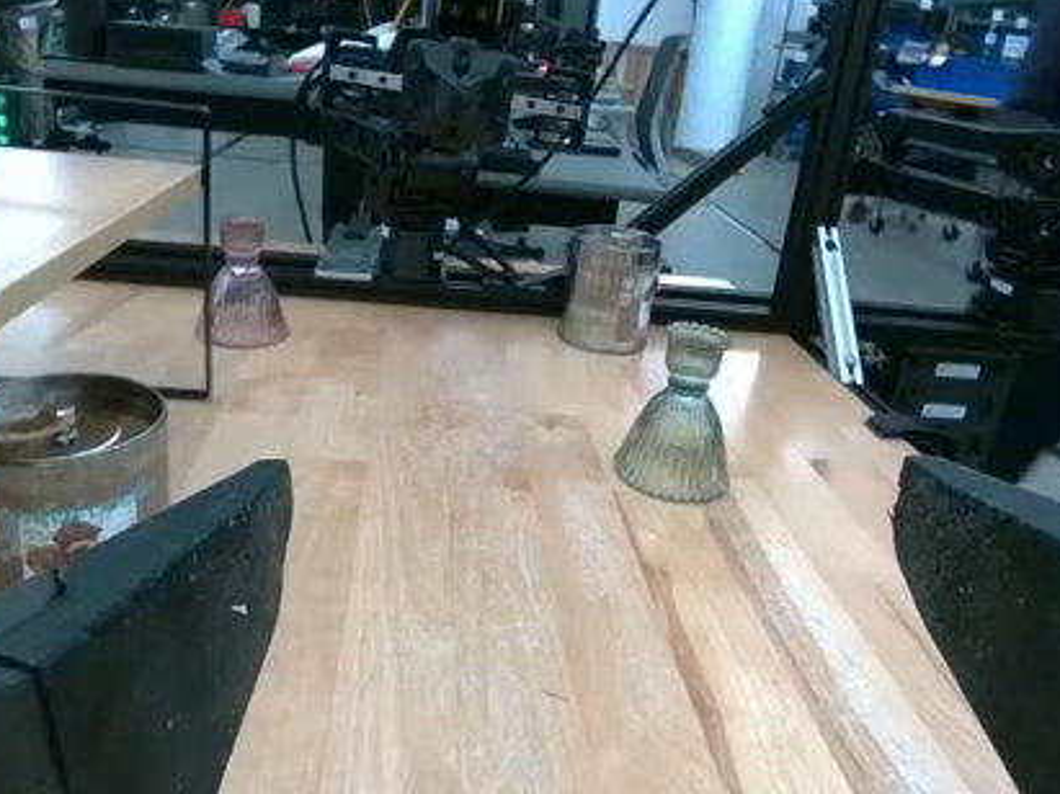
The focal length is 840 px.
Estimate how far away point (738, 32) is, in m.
3.15
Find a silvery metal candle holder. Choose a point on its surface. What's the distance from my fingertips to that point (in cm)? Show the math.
Where the fingertips would meet: at (584, 485), depth ≈ 11.0 cm
Silvery metal candle holder: at (669, 457), depth ≈ 48.6 cm
Ahead = object depth - fingertip depth = 48.6 - 11.0 = 37.6 cm
Right of the fingertips ≈ 8.4 cm
Down from the fingertips ≈ 5.0 cm
Total distance = √(ahead² + right² + down²) = √(37.6² + 8.4² + 5.0²) = 38.8 cm
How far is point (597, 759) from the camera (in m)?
0.30
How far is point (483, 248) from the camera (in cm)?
77.5
